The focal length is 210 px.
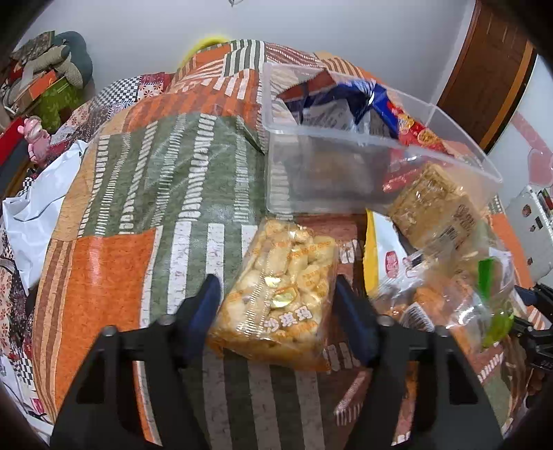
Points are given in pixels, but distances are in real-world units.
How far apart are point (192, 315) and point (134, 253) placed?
91 mm

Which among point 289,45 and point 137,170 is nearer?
point 137,170

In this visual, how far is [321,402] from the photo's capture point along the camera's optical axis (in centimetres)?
8.0

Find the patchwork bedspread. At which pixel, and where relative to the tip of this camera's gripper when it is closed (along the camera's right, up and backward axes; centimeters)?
(166,180), offset (-9.3, 7.1, -2.7)

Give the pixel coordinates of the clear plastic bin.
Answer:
[345, 166]

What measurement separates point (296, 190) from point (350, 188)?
37 millimetres

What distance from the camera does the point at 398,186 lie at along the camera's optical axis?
0.436 ft

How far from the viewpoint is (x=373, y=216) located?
14.0 cm

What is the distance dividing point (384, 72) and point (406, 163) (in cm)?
188.0

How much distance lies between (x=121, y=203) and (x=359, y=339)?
0.197 meters

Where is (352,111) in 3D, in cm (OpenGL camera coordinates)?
(4.5, 6.7, -10.9)

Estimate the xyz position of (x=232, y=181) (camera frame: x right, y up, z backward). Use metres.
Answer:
(-0.036, 0.035, -0.169)

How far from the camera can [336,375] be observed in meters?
0.090

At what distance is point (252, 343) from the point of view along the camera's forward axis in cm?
7.8

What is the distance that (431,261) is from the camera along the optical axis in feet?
0.359

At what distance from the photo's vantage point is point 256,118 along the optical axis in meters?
0.216

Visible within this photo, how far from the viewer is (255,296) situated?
89mm

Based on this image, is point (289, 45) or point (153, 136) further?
point (289, 45)

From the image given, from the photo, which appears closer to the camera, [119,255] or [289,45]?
[119,255]
